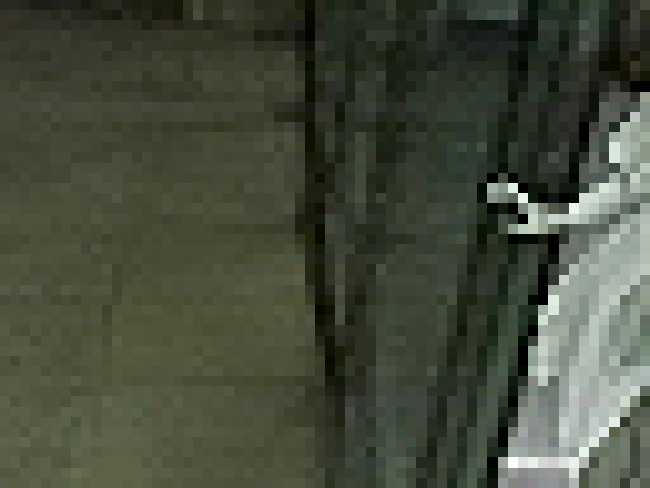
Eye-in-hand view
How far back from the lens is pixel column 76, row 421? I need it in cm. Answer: I'd say 207.5 centimetres.
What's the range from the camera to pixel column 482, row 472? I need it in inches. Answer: It's about 41.8 inches away.
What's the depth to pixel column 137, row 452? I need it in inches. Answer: The depth is 79.1 inches.
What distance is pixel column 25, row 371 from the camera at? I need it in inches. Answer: 87.0 inches from the camera.
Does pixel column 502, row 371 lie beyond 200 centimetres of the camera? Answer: no
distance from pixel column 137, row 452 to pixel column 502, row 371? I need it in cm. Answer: 118.3 centimetres
